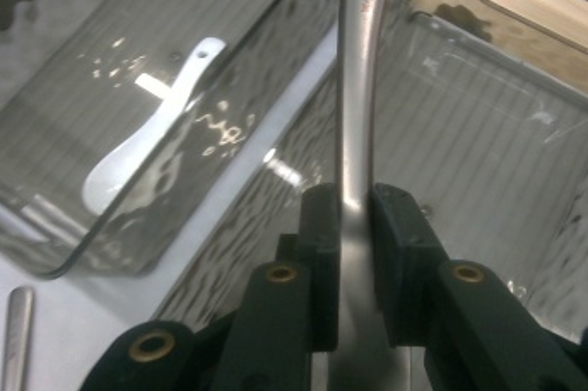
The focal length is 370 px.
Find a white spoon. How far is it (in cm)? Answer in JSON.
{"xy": [108, 176], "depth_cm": 21.2}
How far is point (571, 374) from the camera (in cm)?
4.5
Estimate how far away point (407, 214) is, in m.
0.082
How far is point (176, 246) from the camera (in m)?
0.222
